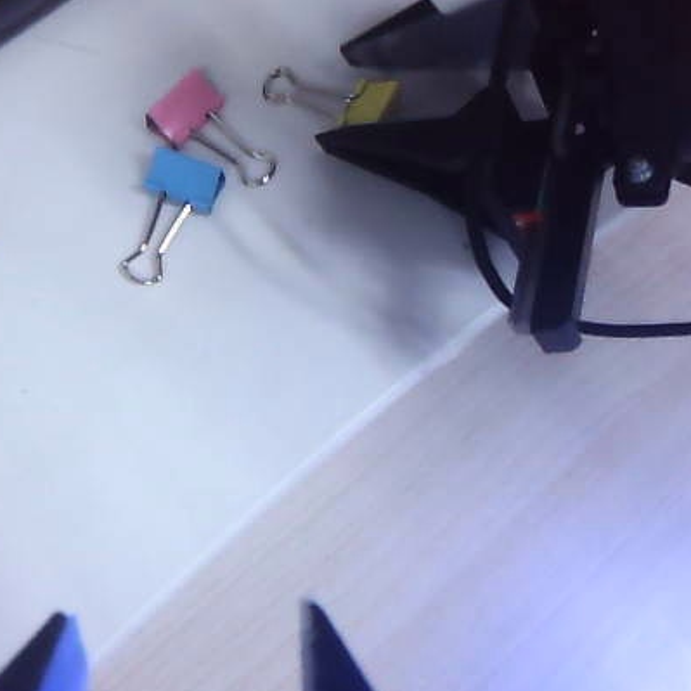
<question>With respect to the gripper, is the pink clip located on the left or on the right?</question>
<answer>left</answer>
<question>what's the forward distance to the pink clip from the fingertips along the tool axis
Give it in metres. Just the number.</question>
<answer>0.22</answer>
